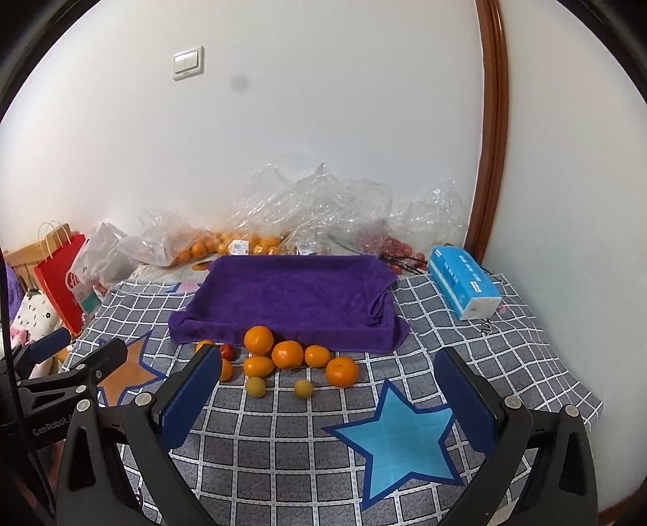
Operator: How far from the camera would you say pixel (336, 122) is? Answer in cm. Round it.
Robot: approx. 51 centimetres
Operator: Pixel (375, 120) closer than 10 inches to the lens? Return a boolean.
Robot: false
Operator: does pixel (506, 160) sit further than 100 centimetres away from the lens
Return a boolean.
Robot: false
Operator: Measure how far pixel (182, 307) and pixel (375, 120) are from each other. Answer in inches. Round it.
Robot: approx. 23 inches
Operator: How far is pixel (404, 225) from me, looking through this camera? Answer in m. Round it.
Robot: approx. 0.58 metres
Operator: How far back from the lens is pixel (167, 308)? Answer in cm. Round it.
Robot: approx. 41 centimetres
